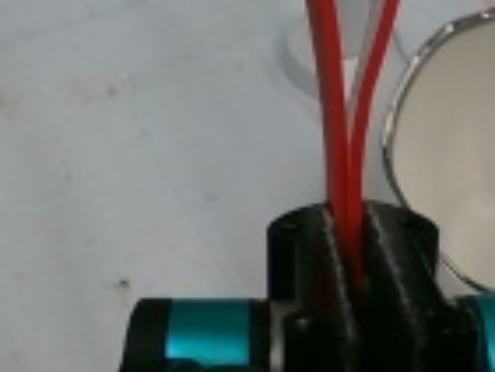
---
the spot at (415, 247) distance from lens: 9.8cm
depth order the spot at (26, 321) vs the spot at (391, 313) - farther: The spot at (26, 321)
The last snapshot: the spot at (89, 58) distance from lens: 40.1cm
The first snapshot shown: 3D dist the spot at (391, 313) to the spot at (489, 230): 23.4cm
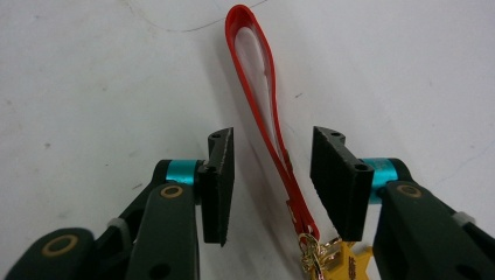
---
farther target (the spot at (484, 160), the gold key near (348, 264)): The spot at (484, 160)
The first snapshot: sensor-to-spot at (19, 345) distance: 29.2cm
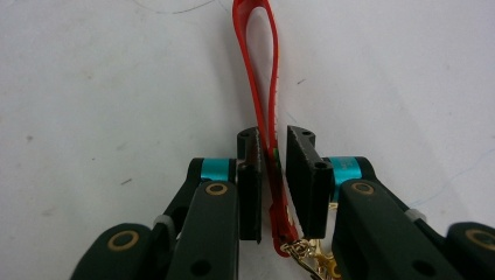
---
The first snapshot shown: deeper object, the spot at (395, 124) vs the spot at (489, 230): The spot at (489, 230)
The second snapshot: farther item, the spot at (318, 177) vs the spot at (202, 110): The spot at (202, 110)
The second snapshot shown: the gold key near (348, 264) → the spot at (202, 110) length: 9.6cm
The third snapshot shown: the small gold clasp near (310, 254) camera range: 8.8cm
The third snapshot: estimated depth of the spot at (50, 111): 10.7cm
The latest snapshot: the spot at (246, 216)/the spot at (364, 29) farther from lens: The spot at (364, 29)
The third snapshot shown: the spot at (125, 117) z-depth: 10.8cm
